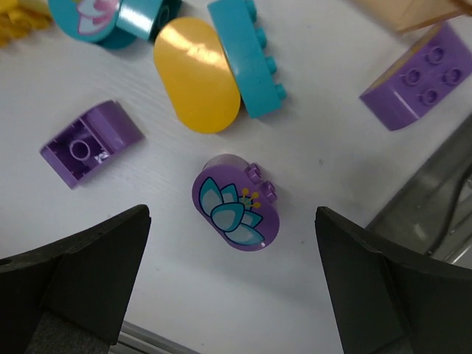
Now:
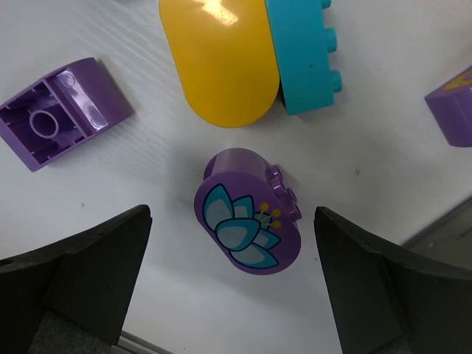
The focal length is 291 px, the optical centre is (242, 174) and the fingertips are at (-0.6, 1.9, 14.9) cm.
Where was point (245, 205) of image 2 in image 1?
[230, 192]
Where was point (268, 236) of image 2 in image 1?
[252, 215]
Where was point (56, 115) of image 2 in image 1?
[88, 142]
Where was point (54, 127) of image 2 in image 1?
[87, 152]
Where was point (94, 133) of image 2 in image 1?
[115, 152]
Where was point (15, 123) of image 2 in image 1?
[60, 152]
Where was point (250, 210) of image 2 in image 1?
[235, 195]
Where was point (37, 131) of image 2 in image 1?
[75, 156]
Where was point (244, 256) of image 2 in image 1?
[236, 235]
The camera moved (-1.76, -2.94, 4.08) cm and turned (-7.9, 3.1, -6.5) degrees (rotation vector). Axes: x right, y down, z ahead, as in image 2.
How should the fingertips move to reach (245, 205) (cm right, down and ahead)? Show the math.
Match in image 1: (230, 192)
Lens distortion: small
Without the rotation = (230, 192) rotated by (7.9, -3.1, 6.5) degrees = (214, 149)
Parallax in y = 149 − 205 = -56 px
Pixels from centre = 149 − 174 = -25 px
Depth = (focal length × move down − pixels from centre × move ahead) ÷ parallax = (291 × (-2.94) − (-25) × 4.08) ÷ (-56) = (-855.54 − (-102)) ÷ (-56) = -753.54 ÷ (-56) = 13.5 cm
Right of the camera = (x − centre x) × depth ÷ focal length = (245 − 242) × 13.5 ÷ 291 = 0.1 cm
Down from the camera = (y − centre y) × depth ÷ focal length = (205 − 174) × 13.5 ÷ 291 = 1.4 cm
Offset = (right, down, depth) − fingertips = (0.1, 1.4, 13.5) − (-0.6, 1.9, 14.9) = (0.7, -0.5, -1.4) cm
Is that point where the fingertips would close? maybe
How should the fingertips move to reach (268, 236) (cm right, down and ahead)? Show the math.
Match in image 1: (252, 215)
Lens distortion: small
Without the rotation = (252, 215) rotated by (7.9, -3.1, 6.5) degrees = (234, 175)
Parallax in y = 175 − 236 = -61 px
Pixels from centre = 175 − 174 = 1 px
Depth = (focal length × move down − pixels from centre × move ahead) ÷ parallax = (291 × (-2.94) − 1 × 4.08) ÷ (-61) = (-855.54 − 4.08) ÷ (-61) = -859.62 ÷ (-61) = 14.1 cm
Right of the camera = (x − centre x) × depth ÷ focal length = (268 − 242) × 14.1 ÷ 291 = 1.3 cm
Down from the camera = (y − centre y) × depth ÷ focal length = (236 − 174) × 14.1 ÷ 291 = 3.0 cm
Offset = (right, down, depth) − fingertips = (1.3, 3.0, 14.1) − (-0.6, 1.9, 14.9) = (1.9, 1.1, -0.8) cm
Is that point where the fingertips would close? yes
